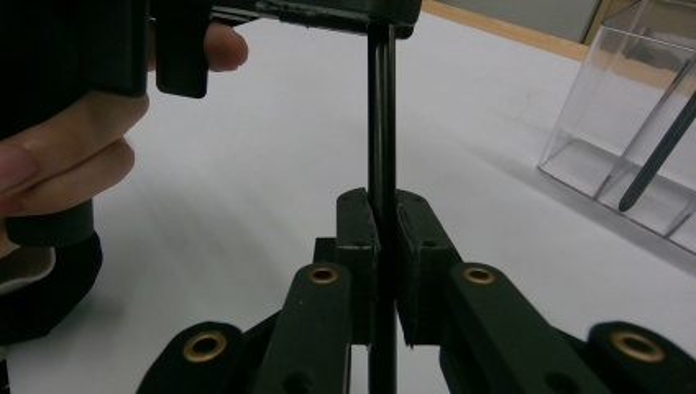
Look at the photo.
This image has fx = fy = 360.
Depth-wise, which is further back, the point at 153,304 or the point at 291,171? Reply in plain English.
I think the point at 291,171.
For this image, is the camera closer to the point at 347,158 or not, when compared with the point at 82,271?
no
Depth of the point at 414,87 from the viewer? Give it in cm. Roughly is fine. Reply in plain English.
Its depth is about 35 cm.
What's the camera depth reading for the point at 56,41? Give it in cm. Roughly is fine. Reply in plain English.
Somewhere near 12 cm.
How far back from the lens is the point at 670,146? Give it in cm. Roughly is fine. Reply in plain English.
Looks like 19 cm.
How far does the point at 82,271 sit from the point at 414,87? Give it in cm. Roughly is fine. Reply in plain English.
Looks like 30 cm.
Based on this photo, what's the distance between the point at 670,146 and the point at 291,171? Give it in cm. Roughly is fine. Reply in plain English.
Close to 23 cm.
